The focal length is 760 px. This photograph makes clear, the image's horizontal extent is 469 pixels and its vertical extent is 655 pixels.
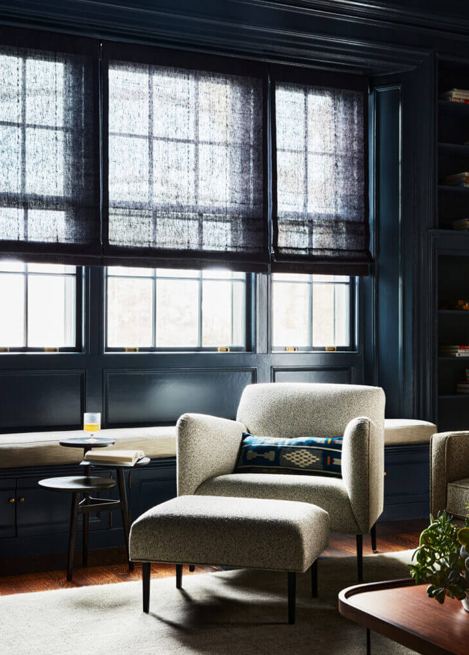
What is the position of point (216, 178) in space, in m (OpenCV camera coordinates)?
(-0.11, -0.91, 4.62)

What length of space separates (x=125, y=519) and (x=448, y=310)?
2.57 meters

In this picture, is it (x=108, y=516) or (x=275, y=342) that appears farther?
(x=275, y=342)

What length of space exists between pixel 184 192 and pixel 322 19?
142cm

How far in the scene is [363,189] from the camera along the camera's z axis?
5029 mm

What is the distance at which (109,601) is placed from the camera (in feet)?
10.00

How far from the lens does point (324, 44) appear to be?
479cm

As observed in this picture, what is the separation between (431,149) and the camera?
16.3 feet

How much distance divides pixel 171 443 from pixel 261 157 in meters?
1.86

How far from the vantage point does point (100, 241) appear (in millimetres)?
4336

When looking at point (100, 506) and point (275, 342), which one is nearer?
point (100, 506)

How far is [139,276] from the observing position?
4.59 metres

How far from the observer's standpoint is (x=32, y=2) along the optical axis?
13.4 ft

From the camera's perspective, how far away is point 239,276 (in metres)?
4.85

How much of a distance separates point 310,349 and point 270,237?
31.9 inches

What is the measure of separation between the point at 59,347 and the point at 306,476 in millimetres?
1723

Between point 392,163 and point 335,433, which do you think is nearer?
point 335,433

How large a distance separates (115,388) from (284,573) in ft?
5.24

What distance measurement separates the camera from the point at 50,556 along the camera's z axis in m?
3.84

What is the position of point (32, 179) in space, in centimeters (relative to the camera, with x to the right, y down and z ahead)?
(-111, -81, 418)

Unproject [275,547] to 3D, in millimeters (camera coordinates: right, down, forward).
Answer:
(148, 792, 2747)
